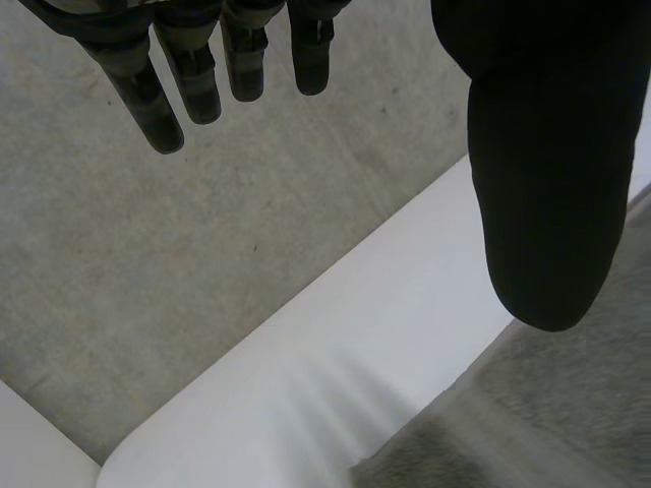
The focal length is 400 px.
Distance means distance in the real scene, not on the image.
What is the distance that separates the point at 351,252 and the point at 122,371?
14.99 inches

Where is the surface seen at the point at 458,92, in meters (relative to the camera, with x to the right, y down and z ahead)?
(0.236, -0.279, 0.712)

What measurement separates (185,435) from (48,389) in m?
0.216

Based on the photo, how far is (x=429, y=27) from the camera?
67.9 cm

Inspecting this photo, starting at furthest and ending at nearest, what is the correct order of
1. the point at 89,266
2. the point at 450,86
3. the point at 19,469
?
the point at 450,86
the point at 89,266
the point at 19,469

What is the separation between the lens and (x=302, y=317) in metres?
0.563

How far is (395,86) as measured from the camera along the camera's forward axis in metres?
0.667

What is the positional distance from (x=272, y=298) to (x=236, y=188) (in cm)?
17.8

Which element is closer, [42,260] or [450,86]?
[42,260]

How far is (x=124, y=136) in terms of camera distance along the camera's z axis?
1.754 ft

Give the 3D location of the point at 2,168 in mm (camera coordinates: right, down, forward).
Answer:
(-402, -98, 491)

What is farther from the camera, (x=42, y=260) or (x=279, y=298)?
(x=279, y=298)

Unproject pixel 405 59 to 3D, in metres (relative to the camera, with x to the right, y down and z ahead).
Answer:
(0.133, -0.317, 0.669)

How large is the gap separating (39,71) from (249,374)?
46.5cm

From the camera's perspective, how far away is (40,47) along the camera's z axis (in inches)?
19.39

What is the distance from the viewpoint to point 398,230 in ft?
2.038

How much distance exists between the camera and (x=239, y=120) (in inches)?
23.01

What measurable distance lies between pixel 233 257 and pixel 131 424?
0.280 m

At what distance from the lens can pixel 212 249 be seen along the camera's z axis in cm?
58.8

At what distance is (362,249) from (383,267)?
100 millimetres

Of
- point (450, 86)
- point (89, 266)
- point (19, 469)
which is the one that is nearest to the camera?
point (19, 469)

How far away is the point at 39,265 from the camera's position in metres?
0.515

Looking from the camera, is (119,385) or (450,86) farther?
(450,86)
